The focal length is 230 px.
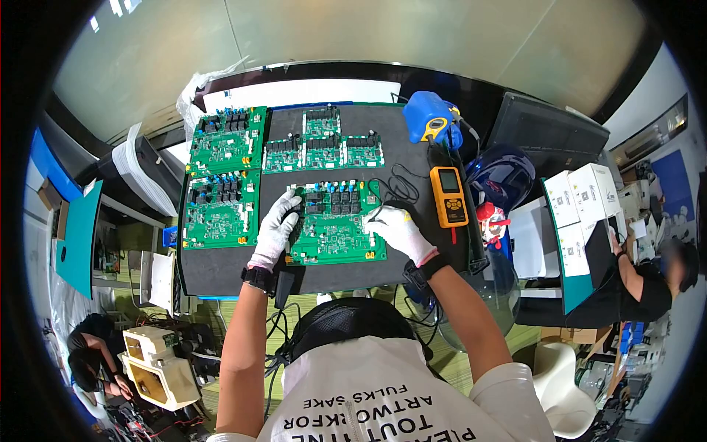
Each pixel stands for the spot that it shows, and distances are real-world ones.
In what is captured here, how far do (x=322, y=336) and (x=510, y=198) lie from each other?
3.448 feet

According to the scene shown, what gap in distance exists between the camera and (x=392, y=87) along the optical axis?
2.505 ft

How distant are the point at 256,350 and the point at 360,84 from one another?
0.930 metres

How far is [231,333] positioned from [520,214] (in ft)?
4.401

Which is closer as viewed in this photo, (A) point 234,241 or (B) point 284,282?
(B) point 284,282

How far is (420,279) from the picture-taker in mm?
397

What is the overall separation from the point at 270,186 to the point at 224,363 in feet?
1.203

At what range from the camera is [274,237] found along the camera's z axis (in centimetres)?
37.2

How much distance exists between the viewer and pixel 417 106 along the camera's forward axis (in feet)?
1.584

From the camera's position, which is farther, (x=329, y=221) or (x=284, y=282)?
(x=329, y=221)

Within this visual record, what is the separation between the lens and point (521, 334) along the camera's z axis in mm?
1306

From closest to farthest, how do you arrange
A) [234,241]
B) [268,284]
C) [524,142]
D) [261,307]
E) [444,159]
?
1. [261,307]
2. [268,284]
3. [234,241]
4. [444,159]
5. [524,142]

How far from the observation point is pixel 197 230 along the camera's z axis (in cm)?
40.0

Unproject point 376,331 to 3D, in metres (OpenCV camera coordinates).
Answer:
(0.011, 0.189, 0.368)

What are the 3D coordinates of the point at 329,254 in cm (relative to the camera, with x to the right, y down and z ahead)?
(-7.9, 6.0, 44.1)

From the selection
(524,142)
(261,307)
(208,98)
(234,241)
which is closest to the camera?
(261,307)

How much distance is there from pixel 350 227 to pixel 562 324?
1305 millimetres

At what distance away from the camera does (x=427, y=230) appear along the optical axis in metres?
0.489

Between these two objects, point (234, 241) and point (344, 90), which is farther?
point (344, 90)

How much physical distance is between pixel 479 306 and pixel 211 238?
1.747ft

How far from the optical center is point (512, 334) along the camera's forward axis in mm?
1307

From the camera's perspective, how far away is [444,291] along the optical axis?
1.143ft

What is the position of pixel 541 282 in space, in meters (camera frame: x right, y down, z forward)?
(1.265, 0.430, 1.269)
